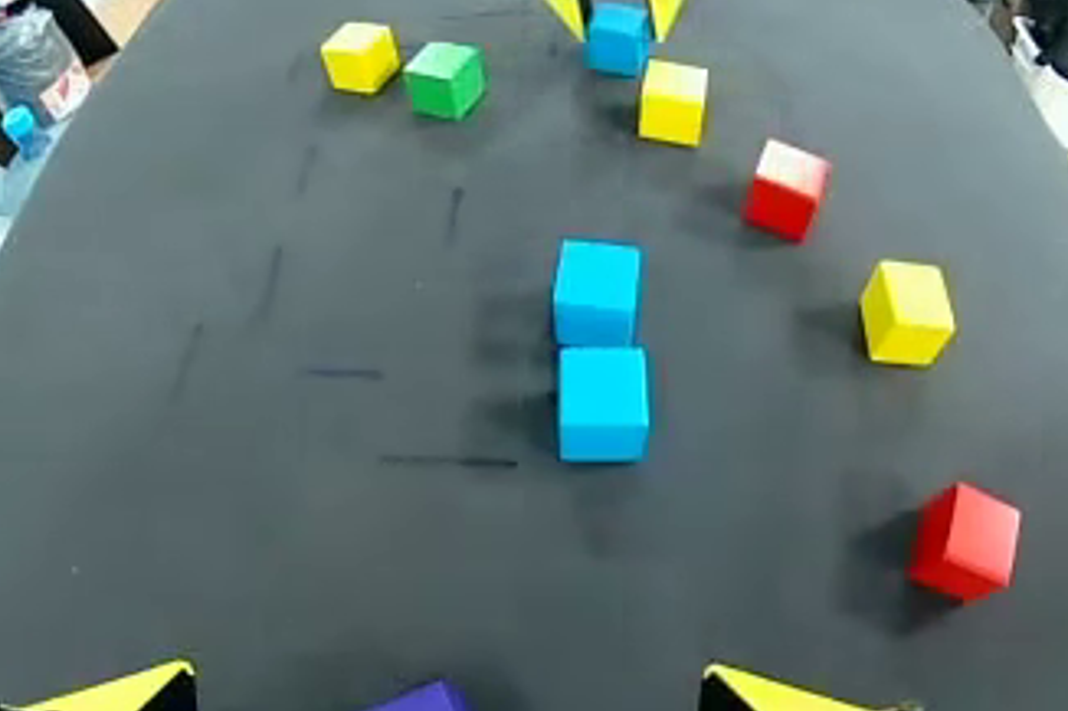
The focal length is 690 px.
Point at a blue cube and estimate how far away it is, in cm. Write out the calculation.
Position in the image: (604, 417)
Edges: (602, 348), (602, 460)
Apparent size = 460 - 348 = 112 px
True size ~ 3.8 cm
Depth = focal length * true size / apparent size = 690 * 3.8 / 112 = 23.4 cm
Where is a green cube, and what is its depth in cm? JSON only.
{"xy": [447, 80], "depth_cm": 31.8}
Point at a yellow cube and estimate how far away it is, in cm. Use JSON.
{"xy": [912, 326], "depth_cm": 21.9}
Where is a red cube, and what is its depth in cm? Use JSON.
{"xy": [971, 525], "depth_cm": 18.3}
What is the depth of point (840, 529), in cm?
22.1
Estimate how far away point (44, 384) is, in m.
0.313
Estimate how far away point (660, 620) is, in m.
0.220
